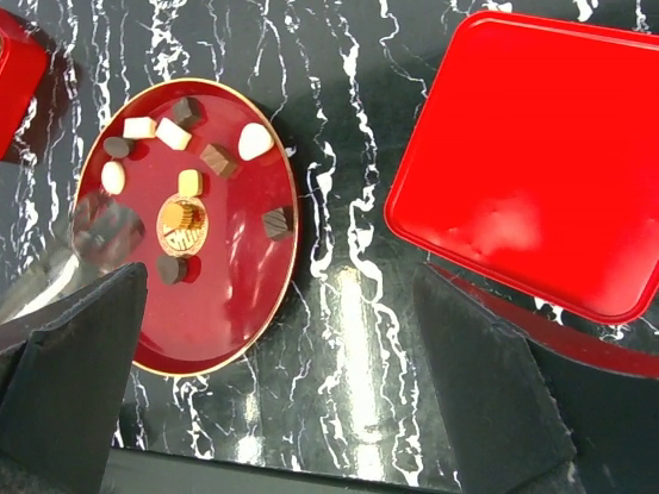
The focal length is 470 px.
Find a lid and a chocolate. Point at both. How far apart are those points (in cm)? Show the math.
Lid: pixel (524, 183), depth ≈ 33.8 cm
Chocolate: pixel (279, 223), depth ≈ 41.9 cm
Gap across the image ≈ 18.2 cm
Depth gap = 41.9 − 33.8 = 8.1 cm
Distance = √(gap across the image² + depth gap²) = √(18.2² + 8.1²) = 19.9 cm
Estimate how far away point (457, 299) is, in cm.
11.2
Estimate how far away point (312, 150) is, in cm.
42.9
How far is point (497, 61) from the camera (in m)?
0.352
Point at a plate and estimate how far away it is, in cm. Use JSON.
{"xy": [201, 320], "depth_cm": 47.4}
